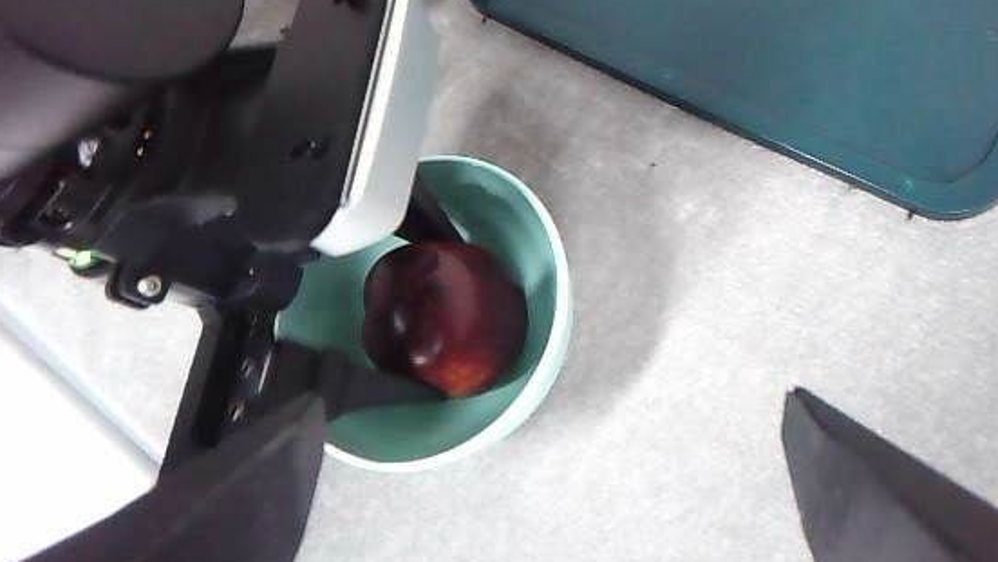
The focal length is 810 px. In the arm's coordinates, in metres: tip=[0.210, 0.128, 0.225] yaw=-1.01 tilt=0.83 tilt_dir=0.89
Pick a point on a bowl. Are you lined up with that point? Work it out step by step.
Bowl: pixel (536, 266)
Going straight down, the gripper lands at: (732, 509)
Gap right in the picture ≈ -0.068 m
Gap up in the picture ≈ 0.092 m
Picture right, in the arm's axes = (cos(yaw), sin(yaw)) = (cos(-1.01), sin(-1.01)) = (0.532, -0.847)
Picture up, in the arm's axes = (-sin(yaw), cos(yaw)) = (0.847, 0.532)
Move = gap right × picture right + gap up × picture up = -0.068 × (0.532, -0.847) + 0.092 × (0.847, 0.532) = (0.042, 0.107) m
Goal = tip + move = (0.210, 0.128) + (0.042, 0.107) = (0.252, 0.235) m
Length of the move = √(0.042² + 0.107²) = 0.115 m
Lined up (within 0.02 m)? 0.115 ≥ 0.02, so no
